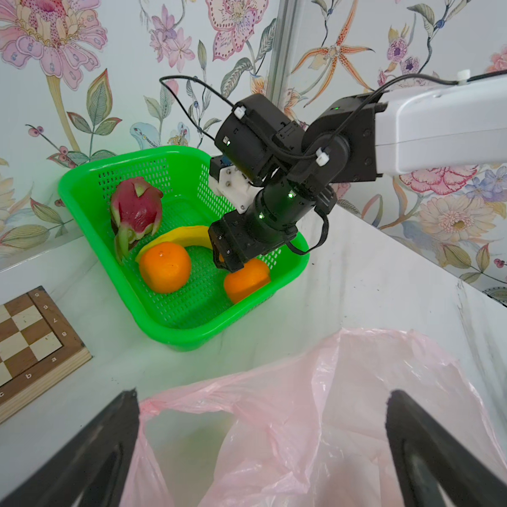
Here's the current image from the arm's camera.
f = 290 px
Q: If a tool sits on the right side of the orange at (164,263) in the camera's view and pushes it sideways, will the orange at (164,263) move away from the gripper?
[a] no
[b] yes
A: [b]
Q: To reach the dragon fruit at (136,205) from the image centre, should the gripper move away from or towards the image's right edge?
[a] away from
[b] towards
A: [a]
